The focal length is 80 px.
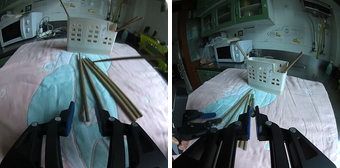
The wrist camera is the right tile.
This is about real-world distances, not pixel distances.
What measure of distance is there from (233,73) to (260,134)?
555mm

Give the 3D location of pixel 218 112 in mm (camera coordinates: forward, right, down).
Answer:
(270, -145, 111)

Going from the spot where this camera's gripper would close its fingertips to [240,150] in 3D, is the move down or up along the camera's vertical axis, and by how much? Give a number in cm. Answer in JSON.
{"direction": "down", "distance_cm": 13.6}

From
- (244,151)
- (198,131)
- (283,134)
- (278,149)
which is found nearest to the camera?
(278,149)

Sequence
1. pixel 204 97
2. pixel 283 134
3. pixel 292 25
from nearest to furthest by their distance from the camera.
pixel 283 134
pixel 204 97
pixel 292 25

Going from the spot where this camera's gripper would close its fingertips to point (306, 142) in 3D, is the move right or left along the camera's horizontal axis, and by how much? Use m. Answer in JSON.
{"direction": "right", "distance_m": 0.048}

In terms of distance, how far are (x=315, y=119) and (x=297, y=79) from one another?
0.299 meters

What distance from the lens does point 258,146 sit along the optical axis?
0.549 feet

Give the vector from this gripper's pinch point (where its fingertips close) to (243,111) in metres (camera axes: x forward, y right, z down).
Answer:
(0.153, -0.039, 0.059)

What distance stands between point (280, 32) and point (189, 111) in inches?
43.56

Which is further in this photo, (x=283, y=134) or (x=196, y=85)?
(x=196, y=85)

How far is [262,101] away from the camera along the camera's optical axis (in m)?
0.321

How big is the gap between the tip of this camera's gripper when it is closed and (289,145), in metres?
0.087

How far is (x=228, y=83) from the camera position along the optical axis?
45.3 centimetres

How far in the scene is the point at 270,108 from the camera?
287 mm

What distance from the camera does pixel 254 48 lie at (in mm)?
1061

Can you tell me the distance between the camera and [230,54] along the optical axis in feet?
2.756

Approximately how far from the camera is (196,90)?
398 mm

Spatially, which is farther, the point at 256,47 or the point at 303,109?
the point at 256,47

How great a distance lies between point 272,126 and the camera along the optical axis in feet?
0.223

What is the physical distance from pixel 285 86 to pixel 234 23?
818mm

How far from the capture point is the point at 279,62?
13.26 inches

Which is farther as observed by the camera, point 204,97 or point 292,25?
point 292,25

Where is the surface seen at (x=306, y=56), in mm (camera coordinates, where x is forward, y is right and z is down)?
(818, 637, -345)

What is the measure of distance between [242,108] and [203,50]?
4.044ft

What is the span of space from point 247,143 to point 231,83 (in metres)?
0.343

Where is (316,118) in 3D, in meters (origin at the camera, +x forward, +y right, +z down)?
(0.217, 0.232, 0.125)
